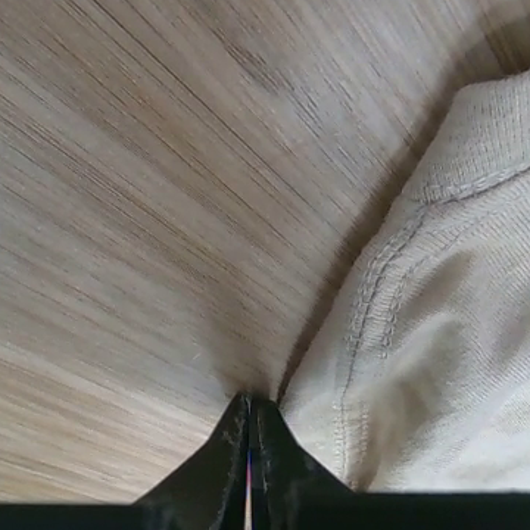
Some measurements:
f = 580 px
### Relative to the gripper, is the cloth at (526, 333) on the left? Reply YES or NO.
NO

